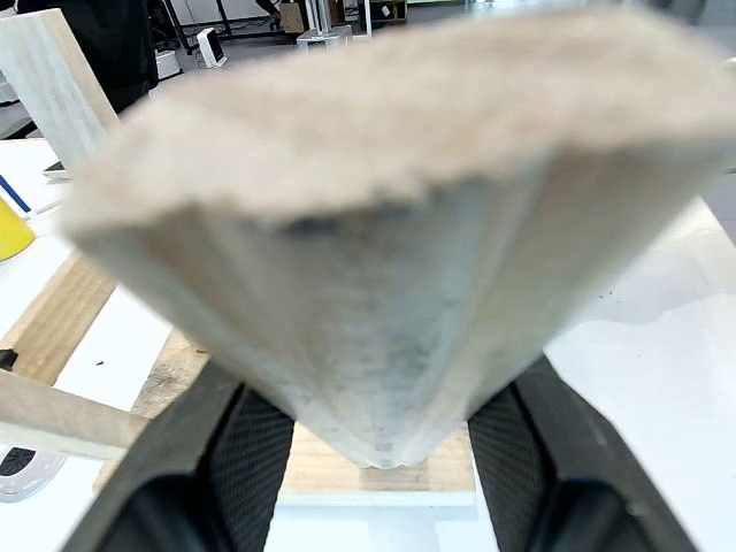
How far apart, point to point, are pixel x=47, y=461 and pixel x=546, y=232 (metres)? Approximately 0.359 metres.
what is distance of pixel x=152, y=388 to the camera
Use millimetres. Estimated at 260 millimetres.
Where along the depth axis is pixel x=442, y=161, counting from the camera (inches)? Somewhere near 1.5 inches.
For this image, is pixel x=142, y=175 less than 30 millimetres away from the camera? No.
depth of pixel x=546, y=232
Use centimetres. Maybe 4.1 centimetres.
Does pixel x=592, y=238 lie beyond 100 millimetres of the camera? No.
